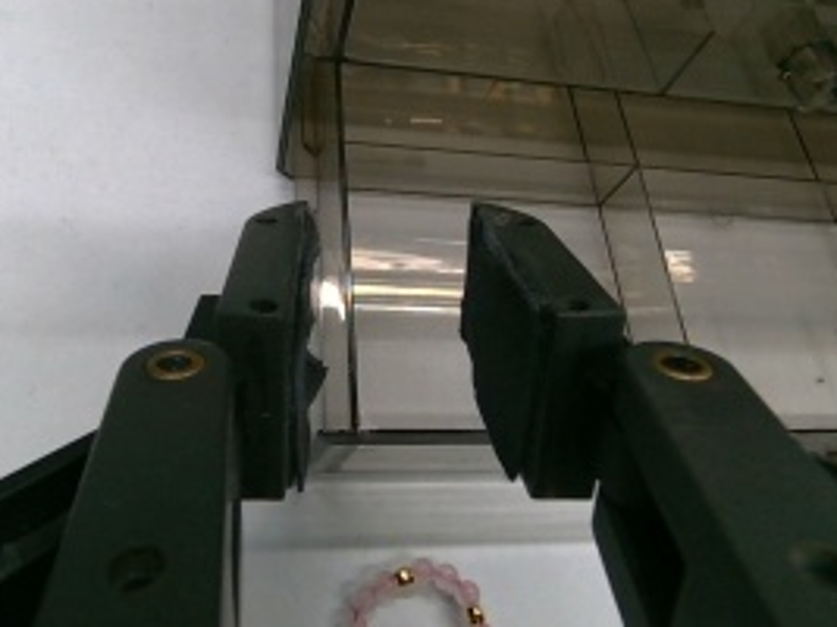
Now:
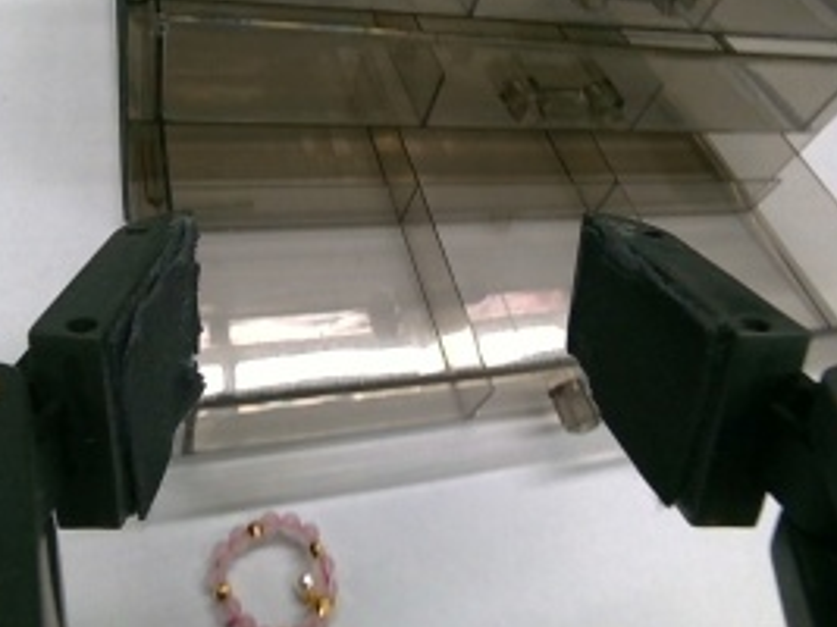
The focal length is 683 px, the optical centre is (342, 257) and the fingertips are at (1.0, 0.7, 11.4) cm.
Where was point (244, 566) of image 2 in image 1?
[386, 617]
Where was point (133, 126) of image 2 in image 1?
[306, 60]
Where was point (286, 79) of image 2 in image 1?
[503, 19]
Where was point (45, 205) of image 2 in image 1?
[187, 140]
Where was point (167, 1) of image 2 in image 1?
out of view
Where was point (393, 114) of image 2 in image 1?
[628, 76]
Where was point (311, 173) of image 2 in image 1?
[499, 134]
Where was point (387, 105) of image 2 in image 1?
[620, 62]
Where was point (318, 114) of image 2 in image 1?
[529, 65]
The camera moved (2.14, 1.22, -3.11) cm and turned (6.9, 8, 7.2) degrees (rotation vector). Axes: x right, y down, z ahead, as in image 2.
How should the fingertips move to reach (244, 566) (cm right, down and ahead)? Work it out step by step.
In image 1: (386, 617)
Lens distortion: small
Corrected for the turn = (386, 617) rotated by (-6.9, -8, -7.2) degrees = (344, 725)
Disparity in y = 725 - 566 = 159 px
Pixels from centre = 725 - 257 = 468 px
Depth = (focal length · move down - pixels from centre · move ahead) / disparity = (683 · 1.22 - 468 · (-3.11)) / 159 = (833.26 - (-1455.48)) / 159 = 2288.74 / 159 = 14.4 cm
Right of the camera = (x - centre x) · depth / focal length = (244 - 342) · 14.4 / 683 = -2.1 cm
Down from the camera = (y - centre y) · depth / focal length = (566 - 257) · 14.4 / 683 = 6.5 cm
From the fingertips = (right, down, depth) - fingertips = (-2.1, 6.5, 14.4) - (1.0, 0.7, 11.4) = (-3.1, 5.8, 3.0) cm
If I closed now, would that point be between the fingertips? no
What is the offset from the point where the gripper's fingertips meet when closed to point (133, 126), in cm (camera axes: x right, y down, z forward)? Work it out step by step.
In image 1: (306, 60)
Lens distortion: small
Corrected for the turn = (306, 60) rotated by (-6.9, -8, -7.2) degrees = (192, 155)
Disparity in x = 192 - 133 = 59 px
Pixels from centre = 192 - 342 = -150 px
Depth = (focal length · move right - pixels from centre · move ahead) / disparity = (683 · 2.14 - (-150) · (-3.11)) / 59 = (1461.62 - 466.5) / 59 = 995.12 / 59 = 16.9 cm
Right of the camera = (x - centre x) · depth / focal length = (133 - 342) · 16.9 / 683 = -5.2 cm
Down from the camera = (y - centre y) · depth / focal length = (126 - 257) · 16.9 / 683 = -3.2 cm
From the fingertips = (right, down, depth) - fingertips = (-5.2, -3.2, 16.9) - (1.0, 0.7, 11.4) = (-6.2, -3.9, 5.5) cm
If I closed now, would that point be between the fingertips? no
